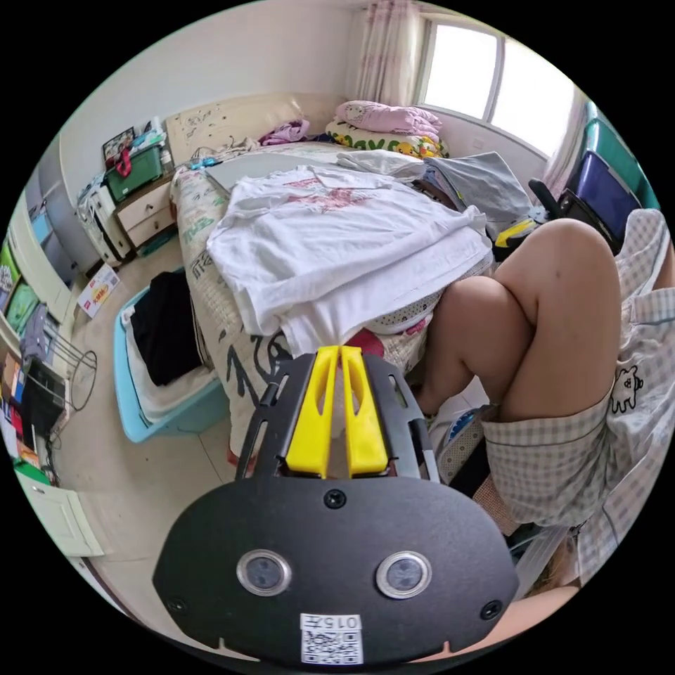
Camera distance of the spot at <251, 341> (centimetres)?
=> about 23.2 centimeters
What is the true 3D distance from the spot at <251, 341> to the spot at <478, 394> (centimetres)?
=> about 101.2 centimeters
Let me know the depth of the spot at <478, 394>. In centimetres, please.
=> about 80.5 centimeters
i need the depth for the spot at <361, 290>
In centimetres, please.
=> about 26.1 centimeters
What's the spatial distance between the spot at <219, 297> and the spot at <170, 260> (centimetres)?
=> about 155.3 centimeters
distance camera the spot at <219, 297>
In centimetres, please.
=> about 27.5 centimeters
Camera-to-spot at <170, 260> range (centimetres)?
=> about 113.7 centimeters
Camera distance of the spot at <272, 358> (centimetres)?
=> about 22.1 centimeters
